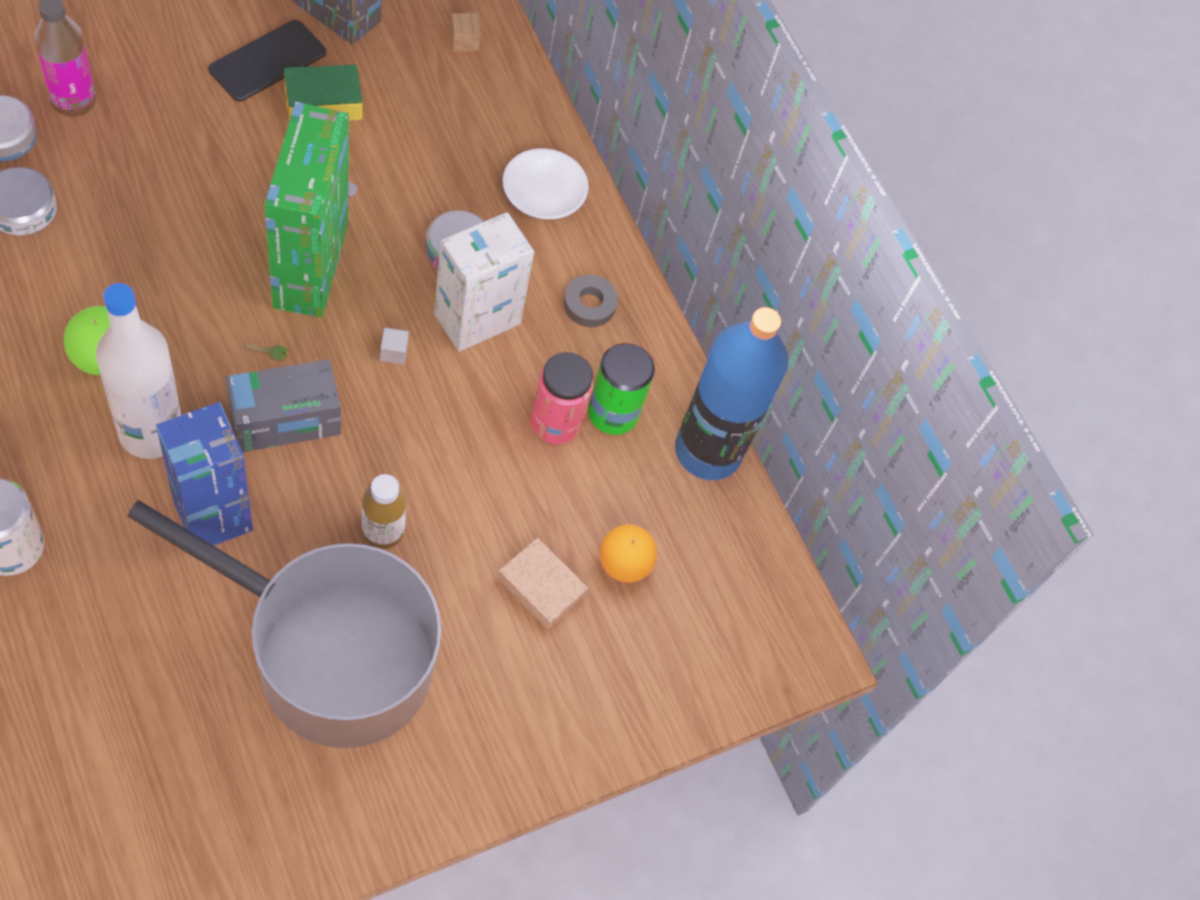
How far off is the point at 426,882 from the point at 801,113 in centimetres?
132.3

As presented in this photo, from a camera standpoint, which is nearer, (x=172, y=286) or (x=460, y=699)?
(x=460, y=699)

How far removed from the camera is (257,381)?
186.3 cm

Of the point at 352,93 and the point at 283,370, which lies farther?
the point at 352,93

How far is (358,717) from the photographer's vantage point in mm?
1656

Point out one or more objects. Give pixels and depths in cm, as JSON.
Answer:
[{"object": "box", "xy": [284, 405], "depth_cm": 185.4}, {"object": "phone", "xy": [266, 60], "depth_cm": 215.8}]

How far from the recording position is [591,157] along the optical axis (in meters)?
2.172

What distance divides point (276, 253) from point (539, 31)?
0.841 metres

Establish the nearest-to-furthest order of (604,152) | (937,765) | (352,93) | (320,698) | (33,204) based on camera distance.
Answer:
(320,698), (33,204), (352,93), (604,152), (937,765)

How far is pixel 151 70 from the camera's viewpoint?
213.4 centimetres

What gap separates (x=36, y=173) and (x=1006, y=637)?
1760 millimetres

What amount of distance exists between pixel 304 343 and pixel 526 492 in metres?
0.339

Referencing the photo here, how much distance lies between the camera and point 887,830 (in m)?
2.591

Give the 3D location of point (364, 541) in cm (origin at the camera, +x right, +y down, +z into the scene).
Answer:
(-27.8, 10.8, 187.0)

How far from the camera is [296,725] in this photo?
1.721m

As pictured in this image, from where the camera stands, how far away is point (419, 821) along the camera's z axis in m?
1.731

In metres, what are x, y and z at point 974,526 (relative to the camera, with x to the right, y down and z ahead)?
(0.418, 0.085, 1.767)

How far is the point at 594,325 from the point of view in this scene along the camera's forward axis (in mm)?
2045
